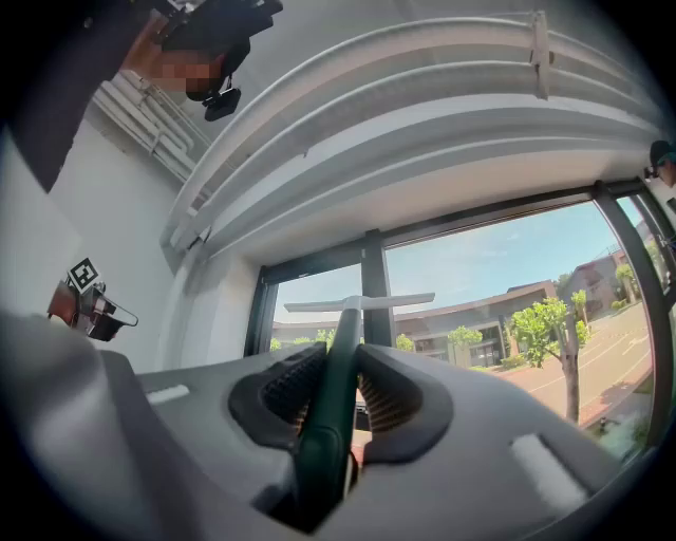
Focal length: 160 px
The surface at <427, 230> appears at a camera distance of 0.76 m.
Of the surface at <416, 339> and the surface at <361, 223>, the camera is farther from the surface at <361, 223>.
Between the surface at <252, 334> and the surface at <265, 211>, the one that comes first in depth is the surface at <265, 211>.
